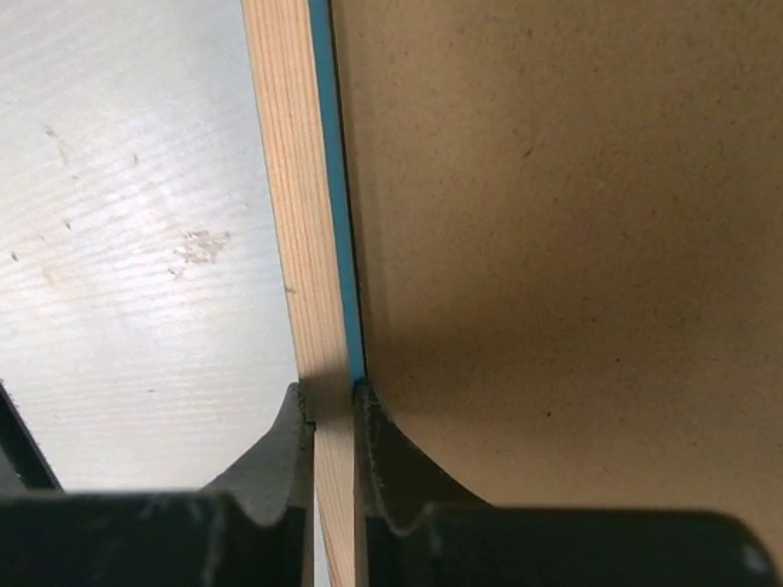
how far left or right do the fingers have to go to be in line with the blue strip
Answer:
left 0.3 centimeters
Is the gripper going to be short of the blue strip even after moving 8.8 centimeters in the direction it points?
A: No
B: Yes
Answer:
A: No
